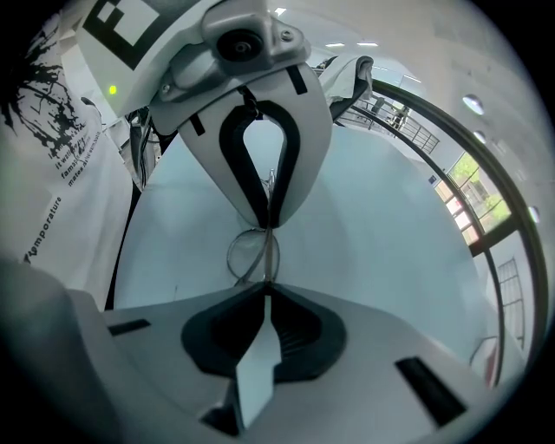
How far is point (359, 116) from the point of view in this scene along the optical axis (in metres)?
2.51

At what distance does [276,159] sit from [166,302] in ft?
0.88

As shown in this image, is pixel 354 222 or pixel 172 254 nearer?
pixel 172 254

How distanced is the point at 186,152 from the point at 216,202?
184 millimetres

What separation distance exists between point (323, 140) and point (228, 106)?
7.4cm

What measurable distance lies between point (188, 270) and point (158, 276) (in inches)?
1.62

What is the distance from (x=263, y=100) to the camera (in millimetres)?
69

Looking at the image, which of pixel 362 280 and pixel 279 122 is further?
pixel 362 280

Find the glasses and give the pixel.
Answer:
[252, 254]

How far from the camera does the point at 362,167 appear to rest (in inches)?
9.78

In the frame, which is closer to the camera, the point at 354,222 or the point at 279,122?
the point at 279,122

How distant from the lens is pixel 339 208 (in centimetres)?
17.9

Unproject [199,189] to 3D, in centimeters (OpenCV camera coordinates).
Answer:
(-11.1, -4.8, 18.5)

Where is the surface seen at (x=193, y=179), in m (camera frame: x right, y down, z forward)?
(-0.129, -0.068, 0.195)

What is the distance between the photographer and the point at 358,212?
0.584ft

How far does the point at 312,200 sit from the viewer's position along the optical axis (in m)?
0.18

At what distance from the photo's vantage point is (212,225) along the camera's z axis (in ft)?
0.51

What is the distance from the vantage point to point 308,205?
0.18 metres
